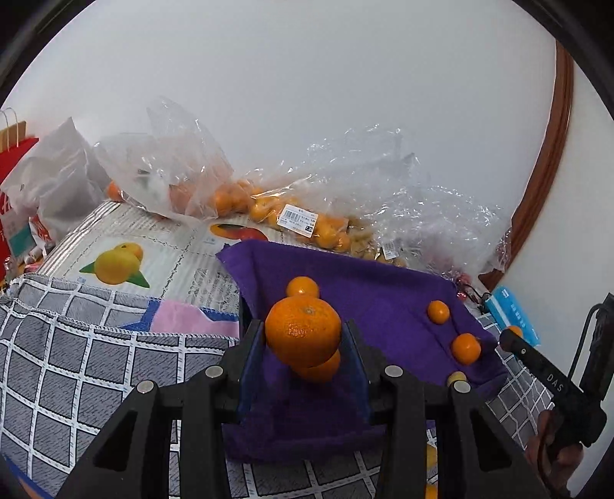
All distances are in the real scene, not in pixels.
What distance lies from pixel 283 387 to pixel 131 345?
127 millimetres

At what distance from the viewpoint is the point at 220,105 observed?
0.319m

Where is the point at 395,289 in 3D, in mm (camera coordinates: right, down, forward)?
(135, 33, 327)

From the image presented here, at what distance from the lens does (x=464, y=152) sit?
39.7cm

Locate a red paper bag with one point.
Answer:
(11,157)

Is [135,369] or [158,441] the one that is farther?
[135,369]

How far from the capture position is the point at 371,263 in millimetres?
309

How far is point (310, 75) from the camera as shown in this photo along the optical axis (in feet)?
0.996

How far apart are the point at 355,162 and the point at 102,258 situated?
37.9cm

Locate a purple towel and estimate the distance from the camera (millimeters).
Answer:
(368, 292), 307 millimeters

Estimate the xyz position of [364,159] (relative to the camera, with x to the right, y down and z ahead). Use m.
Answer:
(0.098, -0.174, 0.346)

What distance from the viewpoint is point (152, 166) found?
0.187 metres

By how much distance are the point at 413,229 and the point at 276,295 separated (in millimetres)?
260

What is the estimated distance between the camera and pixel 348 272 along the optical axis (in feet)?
0.980

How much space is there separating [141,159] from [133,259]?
0.108 m

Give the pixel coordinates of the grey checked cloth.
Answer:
(58, 369)

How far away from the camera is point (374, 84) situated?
1.040ft

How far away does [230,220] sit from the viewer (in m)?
0.347

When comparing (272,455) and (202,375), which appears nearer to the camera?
(202,375)

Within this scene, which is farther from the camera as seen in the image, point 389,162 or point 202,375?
point 389,162
